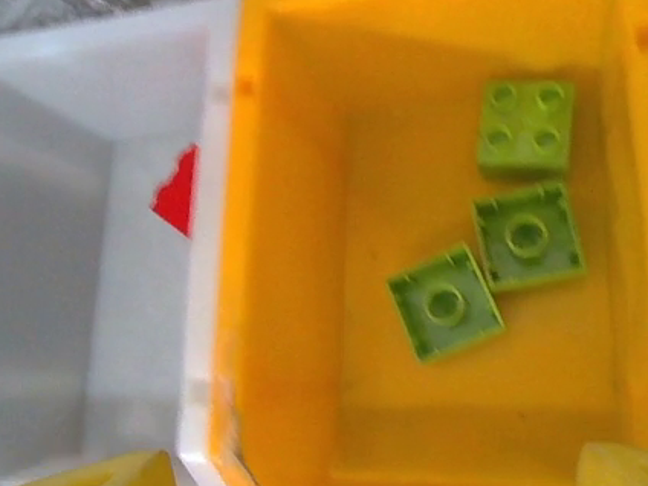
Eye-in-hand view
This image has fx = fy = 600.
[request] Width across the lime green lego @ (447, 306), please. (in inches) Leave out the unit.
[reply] 1.2
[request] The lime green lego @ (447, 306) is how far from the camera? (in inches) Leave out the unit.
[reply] 8.0
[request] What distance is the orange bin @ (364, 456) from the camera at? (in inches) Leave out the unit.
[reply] 8.7
